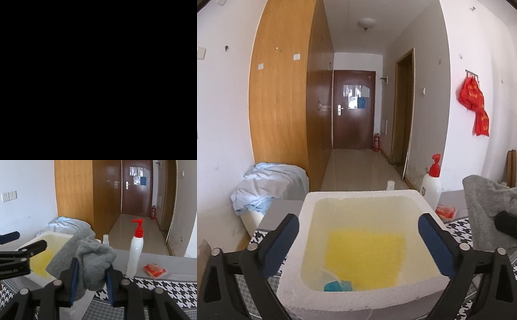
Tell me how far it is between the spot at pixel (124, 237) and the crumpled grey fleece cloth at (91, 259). 2.20 m
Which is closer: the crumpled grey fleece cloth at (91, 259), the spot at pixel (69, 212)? the crumpled grey fleece cloth at (91, 259)
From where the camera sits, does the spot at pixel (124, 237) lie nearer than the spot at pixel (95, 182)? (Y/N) N
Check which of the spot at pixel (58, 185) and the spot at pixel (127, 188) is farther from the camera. the spot at pixel (127, 188)
